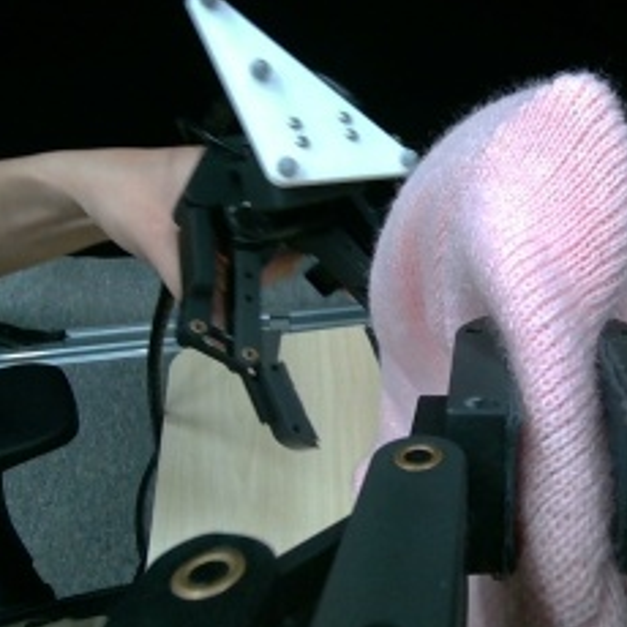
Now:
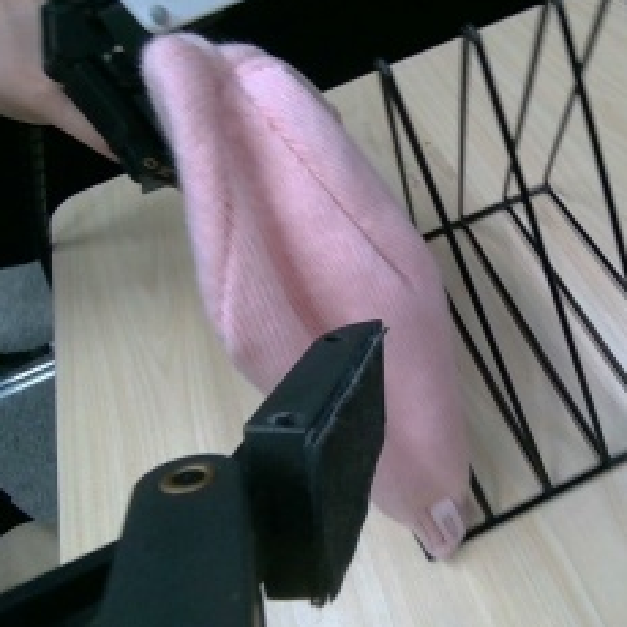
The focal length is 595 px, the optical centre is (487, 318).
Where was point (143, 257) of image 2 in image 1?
[242, 459]
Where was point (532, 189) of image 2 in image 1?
hidden
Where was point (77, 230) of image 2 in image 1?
[191, 406]
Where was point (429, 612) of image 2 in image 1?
out of view
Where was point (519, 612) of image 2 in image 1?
out of view
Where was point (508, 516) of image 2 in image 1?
out of view
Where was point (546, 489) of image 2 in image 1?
out of view
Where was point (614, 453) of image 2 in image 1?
out of view
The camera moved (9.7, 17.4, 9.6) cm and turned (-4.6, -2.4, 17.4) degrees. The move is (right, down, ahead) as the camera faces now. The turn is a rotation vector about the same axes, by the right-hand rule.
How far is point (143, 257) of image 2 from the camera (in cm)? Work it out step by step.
Same point in image 1: (242, 459)
Lens distortion: small
Without the rotation = (242, 459) rotated by (4.6, 2.4, -17.4) degrees = (319, 469)
Parallax in y = 469 - 257 = 212 px
Pixels from centre = 469 - 318 = 151 px
Depth = (focal length * move down - pixels from centre * move ahead) / parallax = (595 * 17.4 - 151 * 9.6) / 212 = (10353 - 1449.6) / 212 = 8903.4 / 212 = 42.0 cm
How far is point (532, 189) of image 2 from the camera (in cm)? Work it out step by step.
Same point in image 1: hidden, so can't triangulate
Depth ~ 40.0 cm
